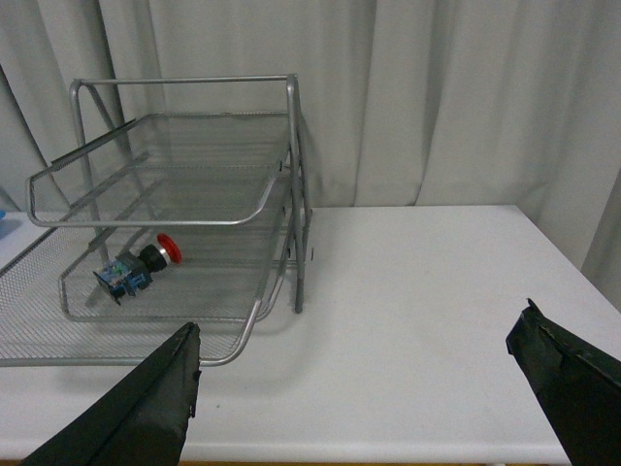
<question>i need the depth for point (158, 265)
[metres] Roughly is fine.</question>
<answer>0.41 m</answer>
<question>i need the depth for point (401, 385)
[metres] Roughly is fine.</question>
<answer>0.39 m</answer>
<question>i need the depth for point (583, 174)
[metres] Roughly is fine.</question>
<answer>0.62 m</answer>
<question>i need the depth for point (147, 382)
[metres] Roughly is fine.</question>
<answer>0.08 m</answer>
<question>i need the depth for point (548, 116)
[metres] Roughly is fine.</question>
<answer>0.61 m</answer>
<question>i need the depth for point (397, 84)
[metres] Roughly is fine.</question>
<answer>0.59 m</answer>
